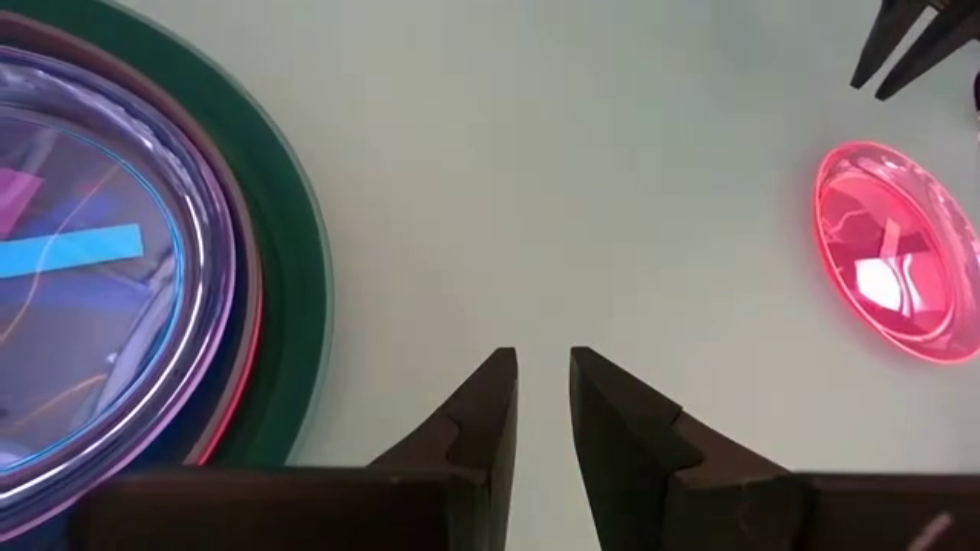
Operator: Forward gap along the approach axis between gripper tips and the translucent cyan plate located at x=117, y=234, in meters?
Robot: 0.066 m.
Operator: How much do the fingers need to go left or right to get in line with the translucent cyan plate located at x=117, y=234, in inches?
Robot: 5.5 in left.
